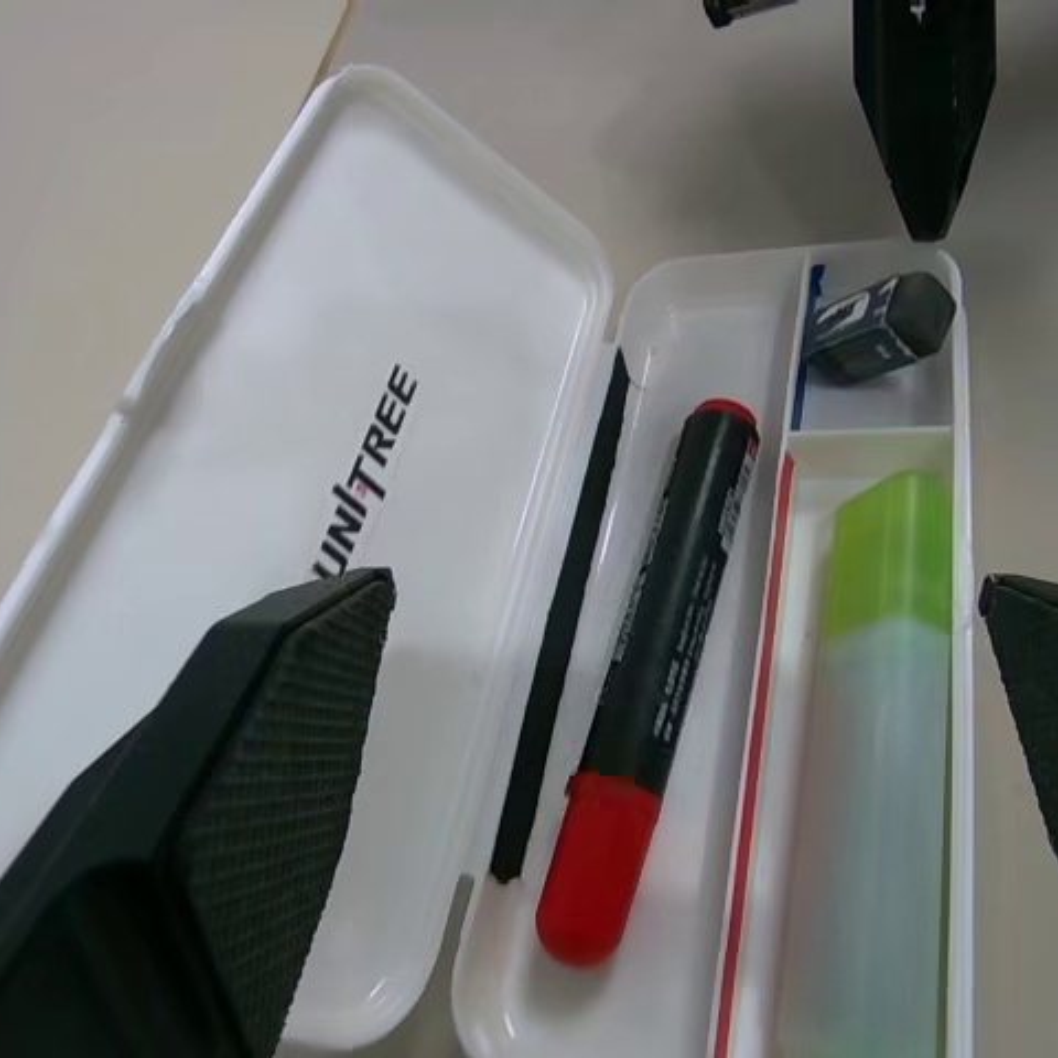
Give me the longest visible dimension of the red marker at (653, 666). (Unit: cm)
Maybe 11.1 cm.
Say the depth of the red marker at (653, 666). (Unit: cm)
It's about 15.7 cm away.
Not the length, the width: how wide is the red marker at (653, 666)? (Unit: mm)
15 mm
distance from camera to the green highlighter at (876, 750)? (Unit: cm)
13.9 cm.
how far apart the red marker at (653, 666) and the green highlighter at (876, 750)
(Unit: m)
That's roughly 0.042 m.
